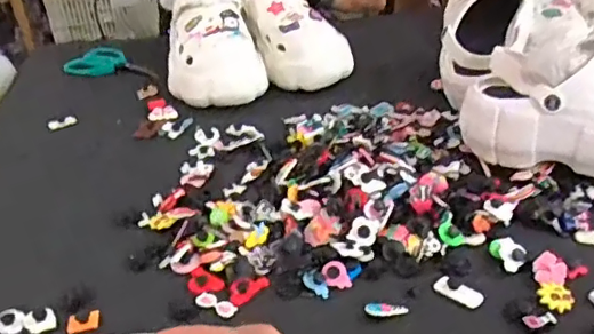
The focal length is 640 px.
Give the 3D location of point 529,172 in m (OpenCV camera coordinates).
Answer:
(0.238, 0.005, 0.644)

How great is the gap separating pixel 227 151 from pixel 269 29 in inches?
8.34

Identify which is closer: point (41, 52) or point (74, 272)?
point (74, 272)

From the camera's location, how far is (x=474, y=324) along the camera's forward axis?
49.6 centimetres

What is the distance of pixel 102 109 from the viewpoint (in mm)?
837

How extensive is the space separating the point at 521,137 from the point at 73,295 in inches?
17.35

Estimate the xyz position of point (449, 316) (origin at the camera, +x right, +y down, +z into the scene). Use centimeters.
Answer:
(12.1, 11.9, 50.5)

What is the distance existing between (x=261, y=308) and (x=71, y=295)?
0.16 meters

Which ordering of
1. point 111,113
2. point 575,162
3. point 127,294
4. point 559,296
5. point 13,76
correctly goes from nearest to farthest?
point 559,296
point 127,294
point 575,162
point 111,113
point 13,76

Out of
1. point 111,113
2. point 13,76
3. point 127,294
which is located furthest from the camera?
point 13,76

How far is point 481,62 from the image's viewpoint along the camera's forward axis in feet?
2.24

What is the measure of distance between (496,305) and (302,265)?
16.5 cm

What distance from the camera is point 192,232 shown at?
0.60 meters

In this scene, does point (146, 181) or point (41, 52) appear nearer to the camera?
point (146, 181)

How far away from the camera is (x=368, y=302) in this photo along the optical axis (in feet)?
1.73

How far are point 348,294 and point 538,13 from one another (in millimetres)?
527

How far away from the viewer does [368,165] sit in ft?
2.12

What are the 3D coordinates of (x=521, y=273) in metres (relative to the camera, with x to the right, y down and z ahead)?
(0.189, 0.090, 0.530)

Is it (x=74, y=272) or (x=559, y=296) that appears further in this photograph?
(x=74, y=272)

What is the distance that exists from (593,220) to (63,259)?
49.0 centimetres

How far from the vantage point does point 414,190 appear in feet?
2.00

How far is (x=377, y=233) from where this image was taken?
0.57m
